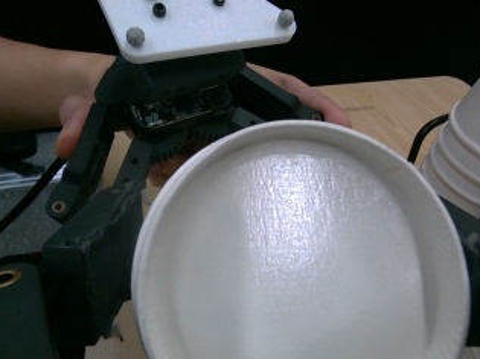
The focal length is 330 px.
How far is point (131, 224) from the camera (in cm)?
8.1
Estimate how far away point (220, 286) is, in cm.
7.2
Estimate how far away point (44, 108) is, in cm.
25.9
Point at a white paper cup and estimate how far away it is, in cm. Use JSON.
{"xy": [302, 251], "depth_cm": 7.5}
